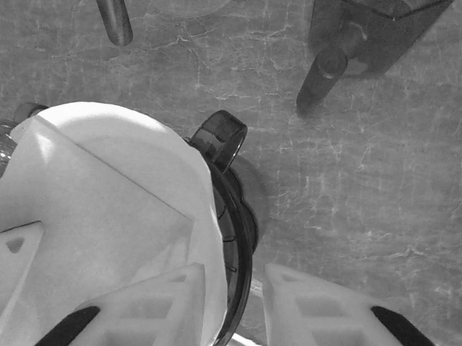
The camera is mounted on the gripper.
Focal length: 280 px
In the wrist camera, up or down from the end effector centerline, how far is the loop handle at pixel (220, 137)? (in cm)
Up: 3.4 centimeters.

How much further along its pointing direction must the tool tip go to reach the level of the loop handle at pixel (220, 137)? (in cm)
Approx. 4.2 centimeters.

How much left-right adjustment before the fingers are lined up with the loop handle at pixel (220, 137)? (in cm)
Left: 0.6 centimeters.

